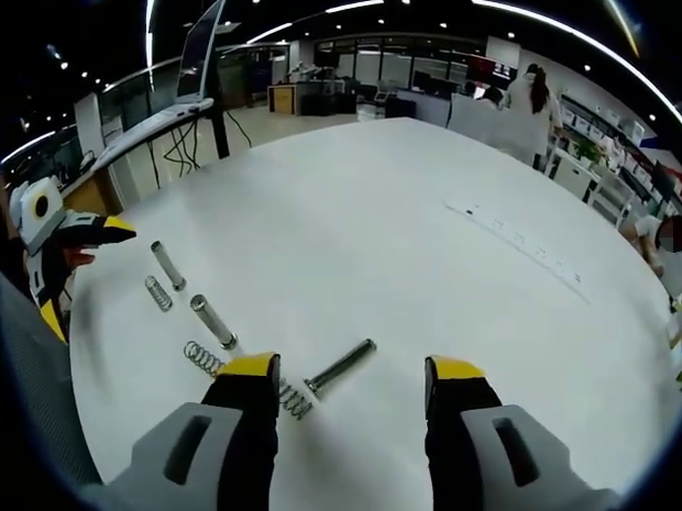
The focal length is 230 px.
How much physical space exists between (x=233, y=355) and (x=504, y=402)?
0.23 metres

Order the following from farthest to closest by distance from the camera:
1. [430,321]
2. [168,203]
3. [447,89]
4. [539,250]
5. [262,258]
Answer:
[447,89], [168,203], [539,250], [262,258], [430,321]

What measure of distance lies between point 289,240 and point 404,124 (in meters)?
0.75

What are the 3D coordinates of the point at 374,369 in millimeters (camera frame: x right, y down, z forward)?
(25, 85, 158)

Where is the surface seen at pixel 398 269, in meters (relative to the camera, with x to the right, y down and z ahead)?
(0.059, 0.014, 0.231)

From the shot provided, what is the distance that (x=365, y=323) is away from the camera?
0.613 feet

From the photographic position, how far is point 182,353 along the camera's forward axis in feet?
0.51

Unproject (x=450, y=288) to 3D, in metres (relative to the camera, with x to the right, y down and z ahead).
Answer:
(0.110, 0.033, 0.214)

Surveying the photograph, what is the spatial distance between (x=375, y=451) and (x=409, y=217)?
27.0 cm

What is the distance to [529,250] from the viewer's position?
0.26 m

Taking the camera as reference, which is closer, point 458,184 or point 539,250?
point 539,250

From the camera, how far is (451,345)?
0.17 m

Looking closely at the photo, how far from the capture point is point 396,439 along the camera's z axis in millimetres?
118

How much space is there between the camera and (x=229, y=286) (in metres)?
0.21

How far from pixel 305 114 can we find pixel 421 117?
2.33m

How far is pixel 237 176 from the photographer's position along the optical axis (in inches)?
15.44

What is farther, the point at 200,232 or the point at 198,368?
the point at 200,232

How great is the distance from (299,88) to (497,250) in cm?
508.3

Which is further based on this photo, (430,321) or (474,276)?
(474,276)

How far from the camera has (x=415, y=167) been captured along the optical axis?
17.01 inches

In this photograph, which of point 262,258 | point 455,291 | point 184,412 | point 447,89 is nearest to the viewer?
point 184,412

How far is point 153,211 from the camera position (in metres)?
0.32

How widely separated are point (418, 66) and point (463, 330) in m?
5.61
